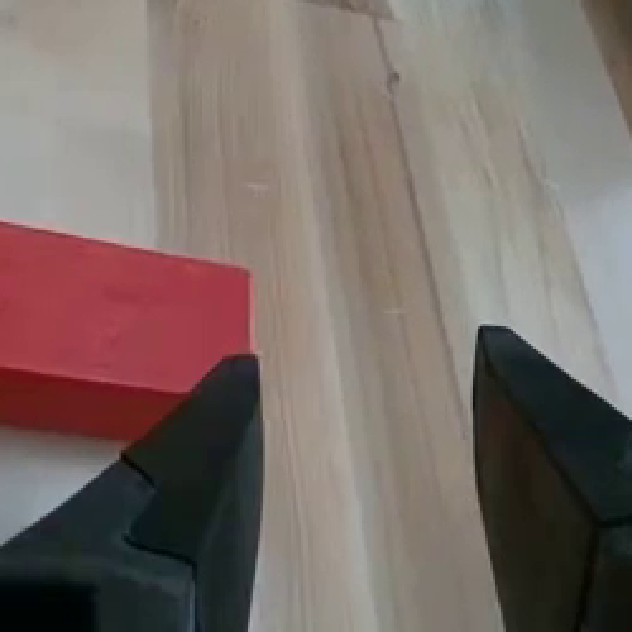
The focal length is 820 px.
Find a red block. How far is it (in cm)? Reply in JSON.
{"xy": [72, 327], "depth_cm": 14.5}
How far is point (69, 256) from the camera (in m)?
0.15
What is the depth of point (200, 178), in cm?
20.8
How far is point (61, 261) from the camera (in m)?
0.15
